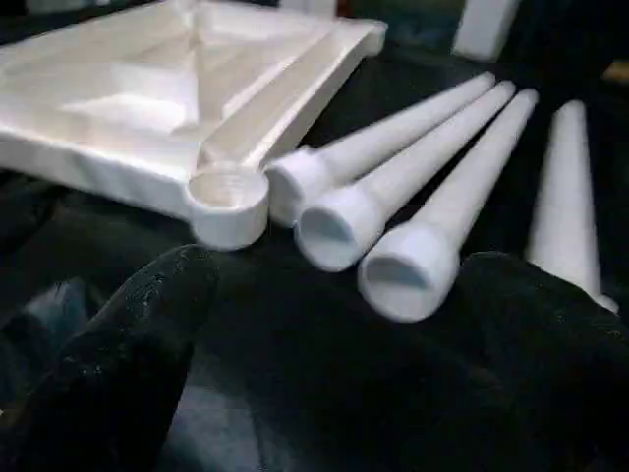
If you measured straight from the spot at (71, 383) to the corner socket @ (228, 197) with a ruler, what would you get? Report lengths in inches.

Roughly 8.4 in in a straight line.

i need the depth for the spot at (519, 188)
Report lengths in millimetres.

Maybe 322 mm.

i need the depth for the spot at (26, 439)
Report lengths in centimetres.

The depth is 4.8 cm.

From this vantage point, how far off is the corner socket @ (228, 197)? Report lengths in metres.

The depth is 0.258 m.

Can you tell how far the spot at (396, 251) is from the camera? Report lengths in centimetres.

Approximately 20.3 cm.

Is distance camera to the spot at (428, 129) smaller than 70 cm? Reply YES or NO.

YES.

